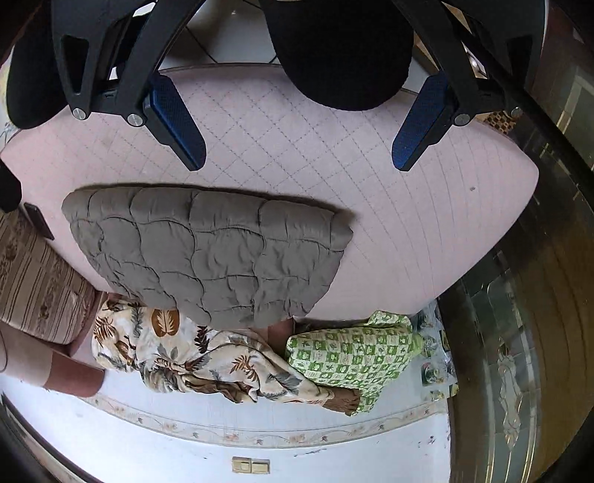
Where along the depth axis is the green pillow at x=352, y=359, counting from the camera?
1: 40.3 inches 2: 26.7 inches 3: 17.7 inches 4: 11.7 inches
2
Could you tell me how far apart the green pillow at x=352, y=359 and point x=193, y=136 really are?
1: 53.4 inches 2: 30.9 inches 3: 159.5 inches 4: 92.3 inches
2
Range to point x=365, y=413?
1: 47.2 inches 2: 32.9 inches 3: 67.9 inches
2
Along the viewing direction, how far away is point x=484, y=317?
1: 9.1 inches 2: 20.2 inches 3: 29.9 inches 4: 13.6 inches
3
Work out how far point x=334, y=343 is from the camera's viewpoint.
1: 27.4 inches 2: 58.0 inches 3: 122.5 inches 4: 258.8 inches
1
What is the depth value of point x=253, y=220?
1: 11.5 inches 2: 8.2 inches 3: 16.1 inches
1
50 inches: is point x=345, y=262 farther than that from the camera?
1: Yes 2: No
2
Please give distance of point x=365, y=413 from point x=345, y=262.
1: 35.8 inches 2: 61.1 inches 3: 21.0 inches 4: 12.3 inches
1
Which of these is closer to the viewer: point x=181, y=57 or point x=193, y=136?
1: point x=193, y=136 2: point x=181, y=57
1
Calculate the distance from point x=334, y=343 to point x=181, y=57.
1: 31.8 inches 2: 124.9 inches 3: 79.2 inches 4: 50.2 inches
1
